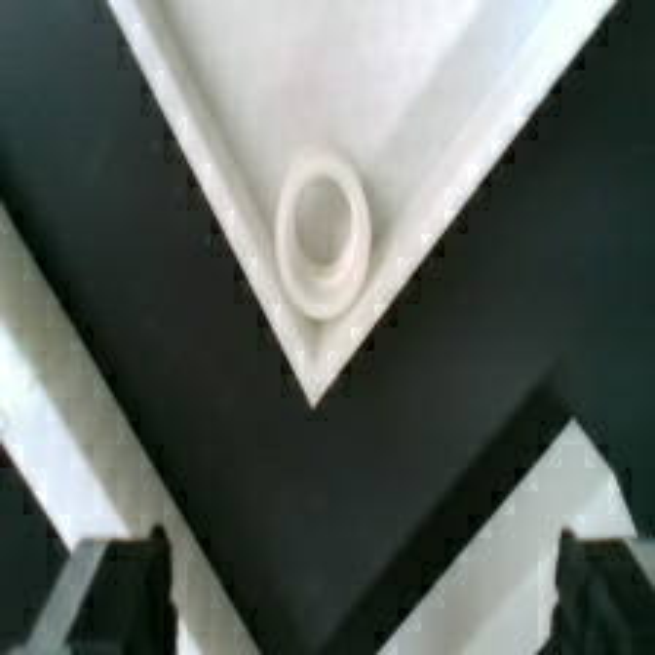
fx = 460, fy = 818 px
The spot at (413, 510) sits twenty-one centimetres from the camera.
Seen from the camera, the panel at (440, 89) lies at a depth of seventeen centimetres.
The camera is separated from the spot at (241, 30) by seventeen centimetres.
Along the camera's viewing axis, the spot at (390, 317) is nineteen centimetres out.
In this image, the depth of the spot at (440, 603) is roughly twenty centimetres.
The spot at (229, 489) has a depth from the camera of twenty centimetres.
